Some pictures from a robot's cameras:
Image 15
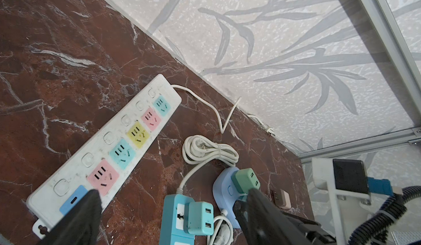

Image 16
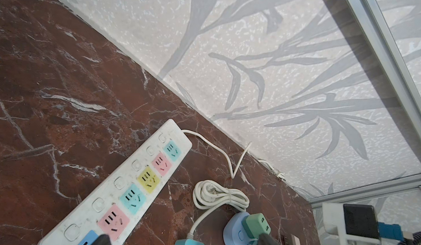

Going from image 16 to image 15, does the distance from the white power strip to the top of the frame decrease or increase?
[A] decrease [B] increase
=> [A] decrease
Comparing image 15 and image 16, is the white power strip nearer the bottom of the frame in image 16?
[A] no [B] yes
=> [B] yes
